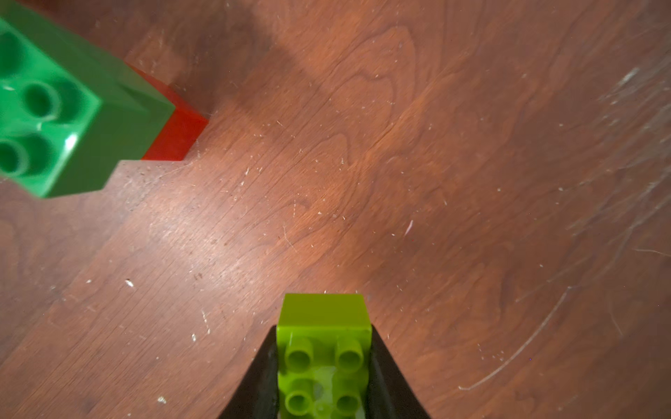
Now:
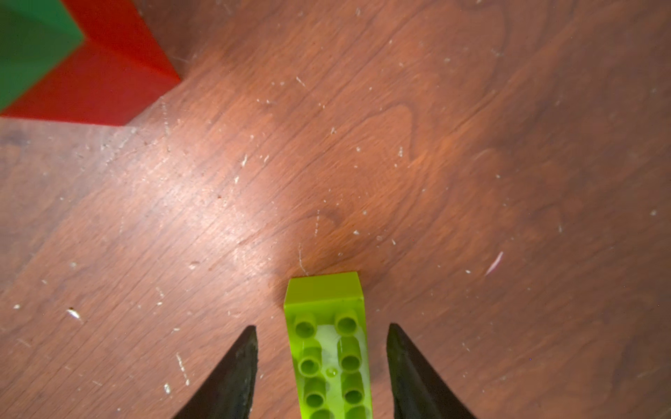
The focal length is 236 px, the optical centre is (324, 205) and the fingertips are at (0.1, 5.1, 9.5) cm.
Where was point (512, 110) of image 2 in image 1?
[404, 133]
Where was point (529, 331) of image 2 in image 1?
[438, 273]
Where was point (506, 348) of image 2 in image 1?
[426, 287]
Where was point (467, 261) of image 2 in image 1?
[391, 228]
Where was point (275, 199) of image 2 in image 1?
[267, 195]
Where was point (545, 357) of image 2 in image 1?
[452, 291]
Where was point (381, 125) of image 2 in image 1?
[329, 146]
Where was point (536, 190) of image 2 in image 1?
[426, 180]
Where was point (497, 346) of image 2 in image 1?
[420, 285]
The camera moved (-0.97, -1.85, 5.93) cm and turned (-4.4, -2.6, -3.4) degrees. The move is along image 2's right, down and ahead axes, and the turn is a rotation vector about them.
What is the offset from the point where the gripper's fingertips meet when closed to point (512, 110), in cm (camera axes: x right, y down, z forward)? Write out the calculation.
Same point in image 1: (404, 133)
Lens distortion: small
With the camera's turn undone = (404, 133) rotated by (4.4, 2.6, 3.4) degrees = (423, 117)
Disparity in x = 423 - 512 = -89 px
Pixels from centre = 423 - 324 = 99 px
Depth = (focal length × move right - pixels from centre × move ahead) / disparity = (236 × (-0.97) - 99 × 5.93) / (-89) = (-228.92 - 587.07) / (-89) = -815.99 / (-89) = 9.2 cm
Right of the camera ≈ 7.4 cm
Down from the camera ≈ -3.4 cm
Offset = (right, down, depth) - fingertips = (7.4, -3.4, 9.2) - (0.1, 5.1, 9.5) = (7.3, -8.5, -0.3) cm
Between the fingers? no
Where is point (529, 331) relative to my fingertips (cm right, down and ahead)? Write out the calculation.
Same point in image 1: (438, 273)
Lens distortion: small
With the camera's turn undone = (438, 273) rotated by (4.4, 2.6, 3.4) degrees = (445, 262)
Disparity in x = 445 - 529 = -84 px
Pixels from centre = 445 - 324 = 121 px
Depth = (focal length × move right - pixels from centre × move ahead) / disparity = (236 × (-0.97) - 121 × 5.93) / (-84) = (-228.92 - 717.53) / (-84) = -946.45 / (-84) = 11.3 cm
Right of the camera ≈ 9.9 cm
Down from the camera ≈ 5.7 cm
Offset = (right, down, depth) - fingertips = (9.9, 5.7, 11.3) - (0.1, 5.1, 9.5) = (9.8, 0.6, 1.8) cm
Between the fingers? no
